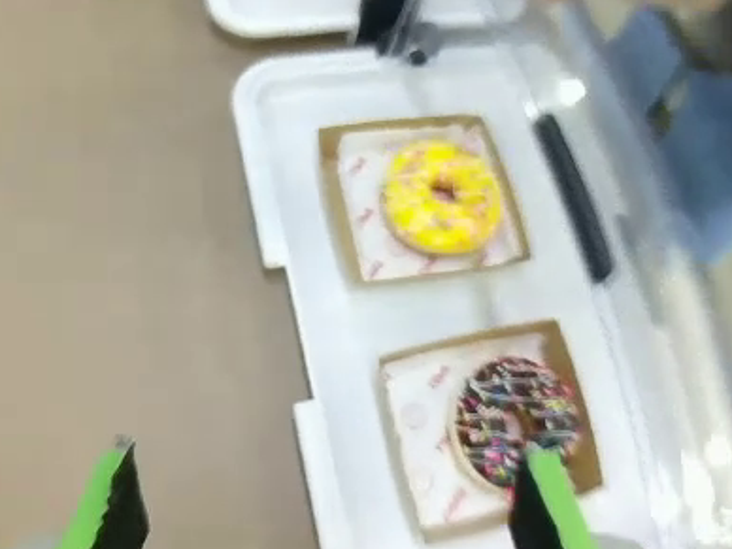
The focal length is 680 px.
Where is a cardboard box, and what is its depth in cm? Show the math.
Position in the image: (357, 149)
Edge pixels: (329, 208), (509, 186)
Apparent span = √((509 - 329)² + (208 - 186)²) = 181 px
True span ≈ 14.5 cm
Depth = focal length × true span / apparent span = 680 × 14.5 / 181 = 54.5 cm
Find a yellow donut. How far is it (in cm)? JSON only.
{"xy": [442, 195], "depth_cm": 50.3}
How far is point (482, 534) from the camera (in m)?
0.437
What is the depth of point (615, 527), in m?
0.443
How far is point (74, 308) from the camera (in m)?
0.477
